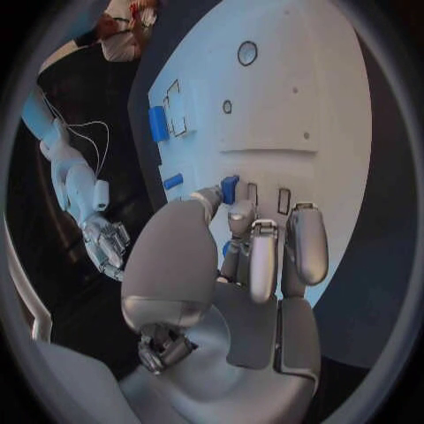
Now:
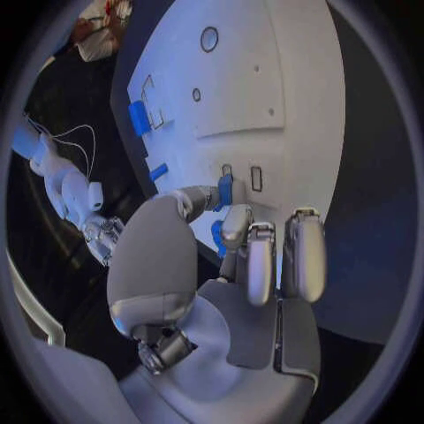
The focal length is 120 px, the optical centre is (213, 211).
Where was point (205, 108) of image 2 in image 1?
[235, 121]
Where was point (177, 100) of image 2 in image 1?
[203, 109]
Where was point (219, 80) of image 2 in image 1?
[254, 96]
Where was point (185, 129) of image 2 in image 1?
[208, 141]
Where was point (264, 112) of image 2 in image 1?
[299, 135]
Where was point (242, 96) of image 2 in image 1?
[278, 115]
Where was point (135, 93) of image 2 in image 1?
[156, 98]
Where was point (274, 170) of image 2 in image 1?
[302, 193]
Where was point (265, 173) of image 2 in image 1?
[293, 196]
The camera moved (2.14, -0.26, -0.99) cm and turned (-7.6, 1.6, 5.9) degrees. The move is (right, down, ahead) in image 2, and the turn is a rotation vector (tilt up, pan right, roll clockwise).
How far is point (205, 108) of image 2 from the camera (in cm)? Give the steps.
Same point in image 1: (235, 121)
Lens distortion: too large to triangulate
Depth ~ 11.4 cm
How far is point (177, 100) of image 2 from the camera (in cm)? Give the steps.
Same point in image 1: (203, 109)
Lens distortion: too large to triangulate
Depth ~ 13.6 cm
